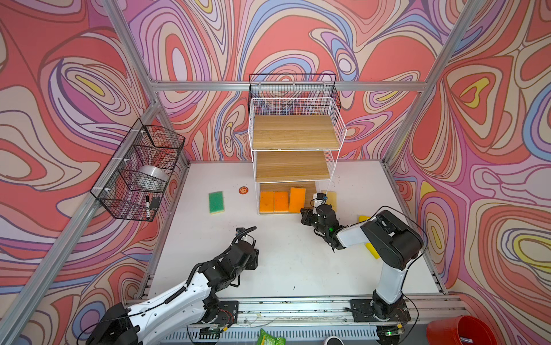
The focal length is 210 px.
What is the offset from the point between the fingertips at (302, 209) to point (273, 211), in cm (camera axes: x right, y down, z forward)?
-13.4, 1.3, 1.4
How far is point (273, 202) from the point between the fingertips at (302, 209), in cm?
13.9
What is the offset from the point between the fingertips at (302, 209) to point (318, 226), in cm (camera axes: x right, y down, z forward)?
4.8, 4.7, -14.9
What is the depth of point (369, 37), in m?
0.821
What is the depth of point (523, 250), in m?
0.580
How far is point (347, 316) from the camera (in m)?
0.740
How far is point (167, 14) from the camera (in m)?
0.745
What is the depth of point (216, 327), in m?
0.705
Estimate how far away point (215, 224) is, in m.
0.972
